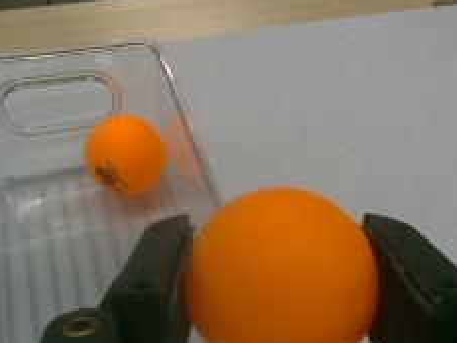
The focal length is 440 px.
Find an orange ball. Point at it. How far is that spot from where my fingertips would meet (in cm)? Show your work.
Where the fingertips would meet: at (271, 252), depth ≈ 11.4 cm
Orange ball: at (124, 147), depth ≈ 21.2 cm
Ahead = object depth - fingertip depth = 21.2 - 11.4 = 9.8 cm
Right of the fingertips ≈ -6.2 cm
Down from the fingertips ≈ -4.4 cm
Distance = √(ahead² + right² + down²) = √(9.8² + (-6.2)² + (-4.4)²) = 12.4 cm
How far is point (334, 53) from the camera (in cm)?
33.5
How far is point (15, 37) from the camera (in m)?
0.344
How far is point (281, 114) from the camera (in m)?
0.292
